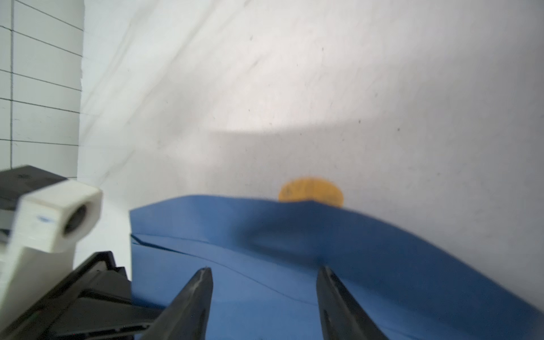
| wrist frame vert delta from the gripper's centerline to the gold seal at [310, 193] | up by 1.6 centimetres |
| left/right shift for the gold seal at [310, 193] | right by 2.9 centimetres |
| the gold seal at [310, 193] along-axis offset from the gripper tips | 4.8 centimetres |
